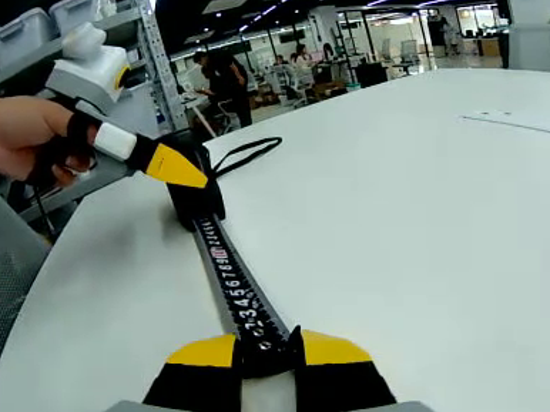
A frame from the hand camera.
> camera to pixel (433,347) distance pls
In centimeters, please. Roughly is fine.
10 cm
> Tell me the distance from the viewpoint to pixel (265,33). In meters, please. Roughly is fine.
5.26 m
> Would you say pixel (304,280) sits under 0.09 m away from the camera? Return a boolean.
False
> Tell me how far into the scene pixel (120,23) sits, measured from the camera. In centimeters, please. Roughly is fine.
82 cm
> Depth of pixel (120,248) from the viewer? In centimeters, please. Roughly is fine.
27 cm
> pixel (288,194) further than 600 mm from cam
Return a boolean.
False
